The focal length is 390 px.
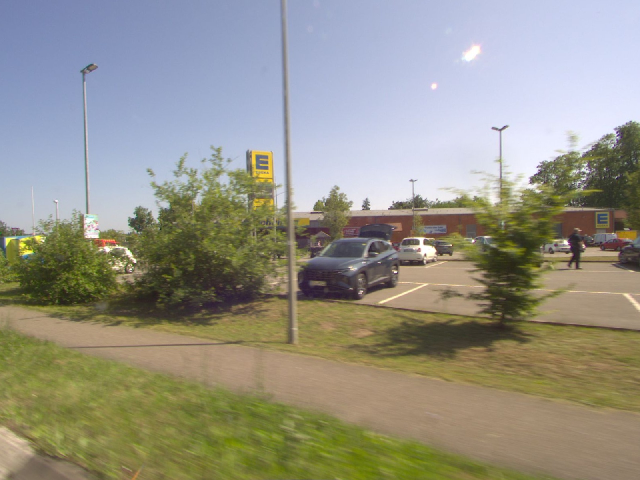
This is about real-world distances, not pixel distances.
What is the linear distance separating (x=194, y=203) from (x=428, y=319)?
21.6 ft

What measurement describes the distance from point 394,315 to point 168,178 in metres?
7.48

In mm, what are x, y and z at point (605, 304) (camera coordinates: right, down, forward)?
(6955, 1519, 9940)

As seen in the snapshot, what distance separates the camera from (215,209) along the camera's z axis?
450 inches

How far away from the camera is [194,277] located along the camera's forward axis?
11.2 metres

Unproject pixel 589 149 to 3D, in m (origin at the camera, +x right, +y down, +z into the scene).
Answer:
(4.64, -1.51, 7.07)

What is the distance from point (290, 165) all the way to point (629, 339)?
6276 mm

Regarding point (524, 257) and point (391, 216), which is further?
point (391, 216)

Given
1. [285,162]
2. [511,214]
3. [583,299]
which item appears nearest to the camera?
[285,162]

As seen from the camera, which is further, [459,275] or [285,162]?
[459,275]

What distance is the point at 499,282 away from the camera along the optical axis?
6874 millimetres

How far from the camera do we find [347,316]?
8.67 metres

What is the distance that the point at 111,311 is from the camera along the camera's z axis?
414 inches

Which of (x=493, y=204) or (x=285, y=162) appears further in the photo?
(x=493, y=204)

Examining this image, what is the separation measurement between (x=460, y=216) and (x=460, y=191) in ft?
193

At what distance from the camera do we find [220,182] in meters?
10.8

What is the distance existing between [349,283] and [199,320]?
3938 mm

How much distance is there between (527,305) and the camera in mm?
7069

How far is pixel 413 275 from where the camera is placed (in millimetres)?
16955

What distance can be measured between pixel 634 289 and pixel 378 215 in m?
52.2

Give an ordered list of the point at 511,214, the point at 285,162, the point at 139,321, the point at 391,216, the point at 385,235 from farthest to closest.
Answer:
1. the point at 391,216
2. the point at 385,235
3. the point at 139,321
4. the point at 511,214
5. the point at 285,162

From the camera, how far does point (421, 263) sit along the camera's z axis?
72.4ft

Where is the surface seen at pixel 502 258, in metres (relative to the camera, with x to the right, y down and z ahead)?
(3.37, 0.32, 7.47)
